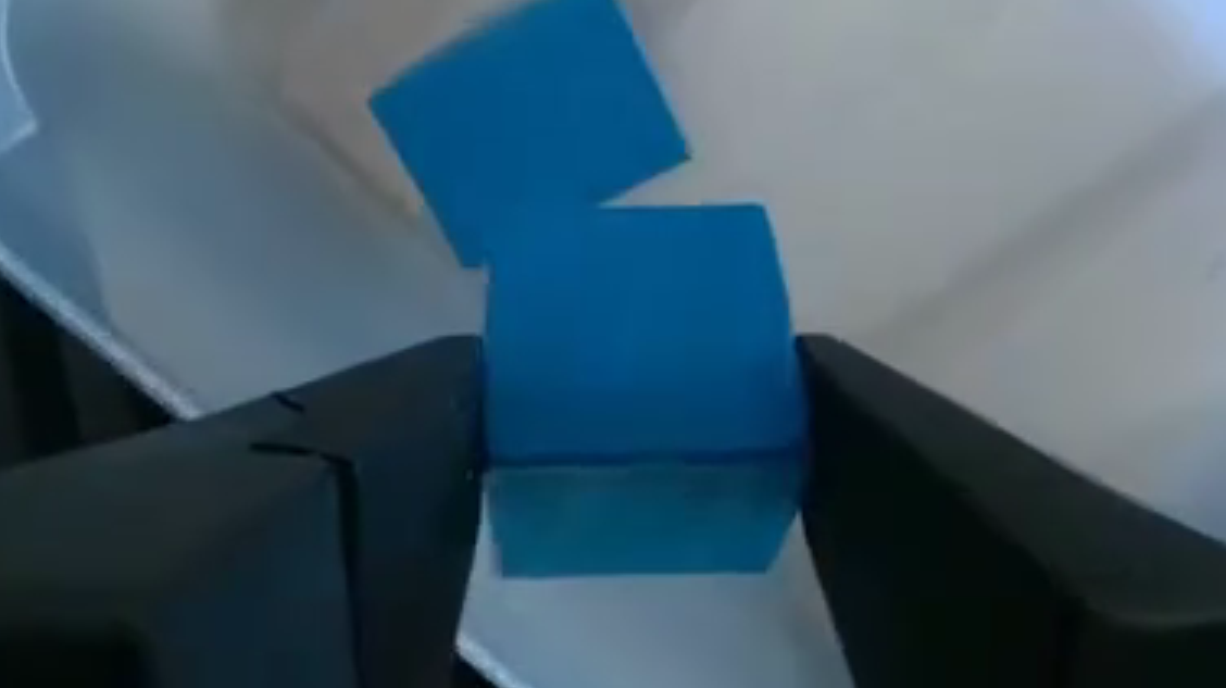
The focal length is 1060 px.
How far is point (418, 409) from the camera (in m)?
0.08
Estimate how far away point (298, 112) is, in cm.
18.1
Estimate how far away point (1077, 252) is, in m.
0.18
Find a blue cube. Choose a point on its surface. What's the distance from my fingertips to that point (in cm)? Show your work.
Where the fingertips would meet: at (636, 389), depth ≈ 11.0 cm
Blue cube: at (634, 383), depth ≈ 9.8 cm
Forward = object depth - fingertip depth = 9.8 - 11.0 = -1.2 cm
Right of the fingertips ≈ -0.1 cm
Down from the fingertips ≈ -0.2 cm
Straight-line distance = sqrt(forward^2 + right^2 + down^2) = sqrt((-1.2)^2 + (-0.1)^2 + (-0.2)^2) = 1.2 cm
